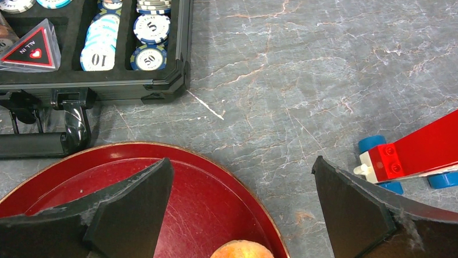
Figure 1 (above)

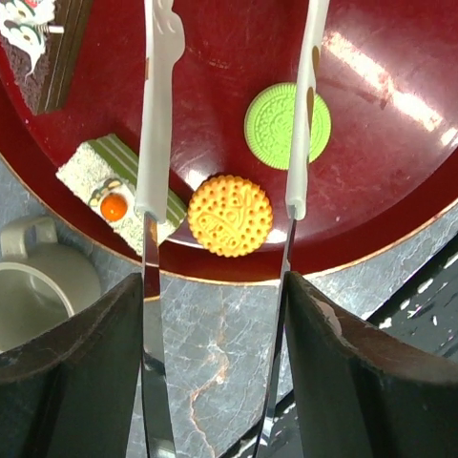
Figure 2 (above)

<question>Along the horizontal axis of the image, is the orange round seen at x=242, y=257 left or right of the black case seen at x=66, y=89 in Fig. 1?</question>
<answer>right</answer>
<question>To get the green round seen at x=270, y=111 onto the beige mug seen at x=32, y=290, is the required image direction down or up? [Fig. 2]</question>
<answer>down</answer>
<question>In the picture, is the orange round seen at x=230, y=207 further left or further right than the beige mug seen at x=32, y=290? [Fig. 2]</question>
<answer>right</answer>
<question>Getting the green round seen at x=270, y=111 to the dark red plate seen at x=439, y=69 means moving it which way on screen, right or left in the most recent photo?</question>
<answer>right</answer>
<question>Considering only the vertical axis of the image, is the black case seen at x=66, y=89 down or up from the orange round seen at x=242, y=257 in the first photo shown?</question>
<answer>up</answer>
